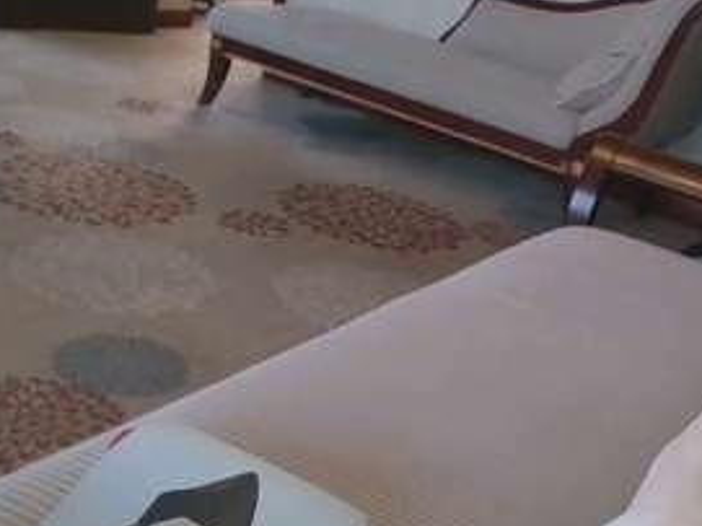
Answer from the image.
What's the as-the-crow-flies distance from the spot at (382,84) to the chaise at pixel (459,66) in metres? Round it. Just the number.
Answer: 0.3
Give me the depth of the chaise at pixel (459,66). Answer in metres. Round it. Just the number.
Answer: 3.5
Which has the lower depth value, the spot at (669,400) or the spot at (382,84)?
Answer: spot at (669,400)
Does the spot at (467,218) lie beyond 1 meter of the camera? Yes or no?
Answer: Yes.
